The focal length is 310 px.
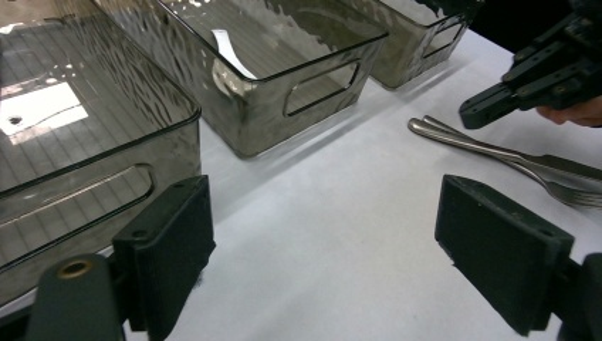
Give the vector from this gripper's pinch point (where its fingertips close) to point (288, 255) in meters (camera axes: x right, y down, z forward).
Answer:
(-0.018, 0.048, 0.090)

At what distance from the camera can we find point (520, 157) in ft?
0.97

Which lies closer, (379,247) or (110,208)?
(110,208)

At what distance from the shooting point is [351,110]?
1.024 feet

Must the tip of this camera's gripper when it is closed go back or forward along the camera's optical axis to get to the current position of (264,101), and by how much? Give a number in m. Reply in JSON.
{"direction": "forward", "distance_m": 0.091}

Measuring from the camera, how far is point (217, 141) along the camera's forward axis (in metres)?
0.25

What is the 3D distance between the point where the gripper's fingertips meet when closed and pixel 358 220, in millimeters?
126

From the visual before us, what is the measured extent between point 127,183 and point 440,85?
1.157 feet

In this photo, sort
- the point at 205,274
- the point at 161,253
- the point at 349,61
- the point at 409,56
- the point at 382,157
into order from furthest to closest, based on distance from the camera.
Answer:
the point at 409,56
the point at 382,157
the point at 349,61
the point at 205,274
the point at 161,253

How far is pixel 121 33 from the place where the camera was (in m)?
0.20

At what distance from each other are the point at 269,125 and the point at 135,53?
0.10m

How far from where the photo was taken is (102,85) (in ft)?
0.86

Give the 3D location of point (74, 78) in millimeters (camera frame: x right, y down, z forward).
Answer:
(-193, -78, 260)

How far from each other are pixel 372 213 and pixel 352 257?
42 millimetres

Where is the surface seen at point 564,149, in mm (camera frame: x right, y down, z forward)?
(295, -23, 342)

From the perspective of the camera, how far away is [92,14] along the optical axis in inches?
8.77

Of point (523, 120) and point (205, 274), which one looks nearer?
point (205, 274)

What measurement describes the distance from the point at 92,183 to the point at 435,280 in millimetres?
214

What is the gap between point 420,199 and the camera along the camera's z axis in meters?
0.26

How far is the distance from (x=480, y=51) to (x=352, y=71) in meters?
0.31

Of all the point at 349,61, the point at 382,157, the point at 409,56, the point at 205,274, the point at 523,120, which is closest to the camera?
the point at 205,274

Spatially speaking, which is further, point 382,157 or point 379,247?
point 382,157

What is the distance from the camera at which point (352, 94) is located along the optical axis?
11.67 inches

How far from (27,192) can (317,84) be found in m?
0.26

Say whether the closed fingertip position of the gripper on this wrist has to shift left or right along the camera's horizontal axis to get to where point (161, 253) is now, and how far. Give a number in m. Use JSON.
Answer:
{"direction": "left", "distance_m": 0.039}

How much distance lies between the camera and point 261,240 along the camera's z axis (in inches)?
8.12

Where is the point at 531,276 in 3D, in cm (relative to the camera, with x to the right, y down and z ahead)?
(5.0, 2.3, 6.6)
